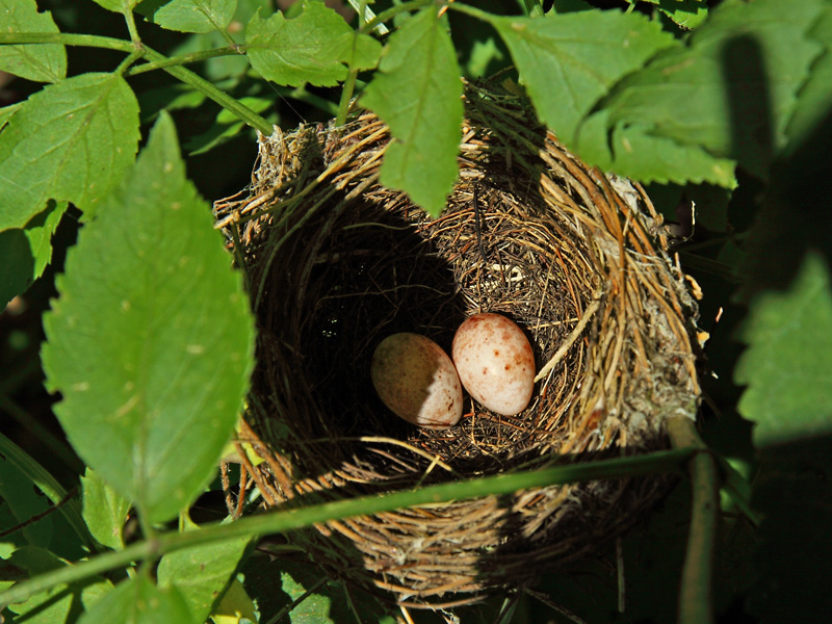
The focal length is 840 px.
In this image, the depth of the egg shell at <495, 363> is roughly 7.2 inches.
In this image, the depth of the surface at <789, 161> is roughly 5.0 inches.
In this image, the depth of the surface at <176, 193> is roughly 4.7 inches.
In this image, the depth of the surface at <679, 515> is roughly 6.7 inches.
